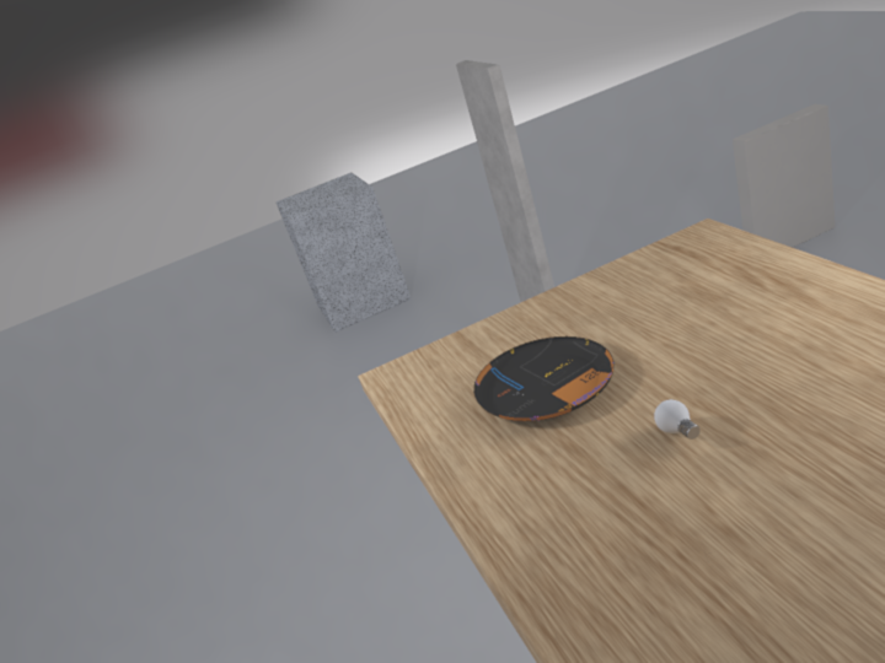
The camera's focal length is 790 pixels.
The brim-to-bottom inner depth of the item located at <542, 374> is 1.6cm.
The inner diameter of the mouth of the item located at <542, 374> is 18.0cm.
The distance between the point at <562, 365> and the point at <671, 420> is 22.2cm.
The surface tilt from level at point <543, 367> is 0°.
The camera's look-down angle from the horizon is 27°.
